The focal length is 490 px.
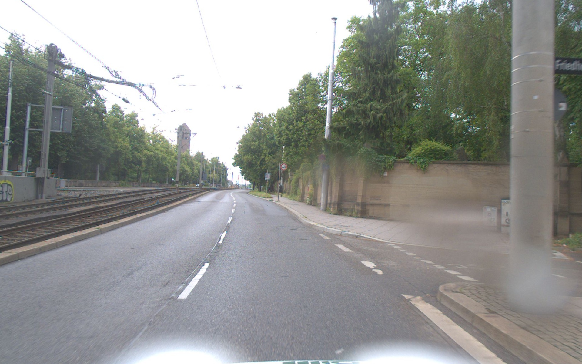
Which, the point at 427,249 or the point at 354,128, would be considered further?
the point at 354,128

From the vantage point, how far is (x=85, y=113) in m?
62.0

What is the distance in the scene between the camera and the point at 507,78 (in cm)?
2050

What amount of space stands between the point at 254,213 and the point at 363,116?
7222mm

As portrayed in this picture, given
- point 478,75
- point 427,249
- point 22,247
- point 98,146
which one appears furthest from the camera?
point 98,146

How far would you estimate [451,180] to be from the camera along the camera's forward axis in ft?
73.9

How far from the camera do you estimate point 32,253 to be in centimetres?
956

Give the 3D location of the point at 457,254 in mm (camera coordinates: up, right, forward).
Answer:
(-1776, 3964, 12010)

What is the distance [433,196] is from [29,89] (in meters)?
40.6

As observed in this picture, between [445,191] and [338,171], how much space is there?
5.66 m

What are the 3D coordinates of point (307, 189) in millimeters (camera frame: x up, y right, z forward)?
(-861, 971, 41968)

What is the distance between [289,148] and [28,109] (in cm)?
3108

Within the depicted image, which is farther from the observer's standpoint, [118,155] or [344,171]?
[118,155]

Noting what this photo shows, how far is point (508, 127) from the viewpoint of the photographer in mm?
22061

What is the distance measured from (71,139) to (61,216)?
146 feet

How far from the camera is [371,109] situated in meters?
24.3

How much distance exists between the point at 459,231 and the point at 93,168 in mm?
63805

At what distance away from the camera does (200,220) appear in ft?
61.8

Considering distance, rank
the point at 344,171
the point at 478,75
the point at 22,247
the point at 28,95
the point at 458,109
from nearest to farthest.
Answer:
the point at 22,247
the point at 478,75
the point at 458,109
the point at 344,171
the point at 28,95

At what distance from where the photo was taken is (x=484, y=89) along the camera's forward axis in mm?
21446

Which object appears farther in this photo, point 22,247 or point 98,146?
point 98,146

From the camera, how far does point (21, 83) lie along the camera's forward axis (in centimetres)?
4638

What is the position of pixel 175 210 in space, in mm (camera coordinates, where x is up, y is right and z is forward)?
(-1471, -5835, 23638)
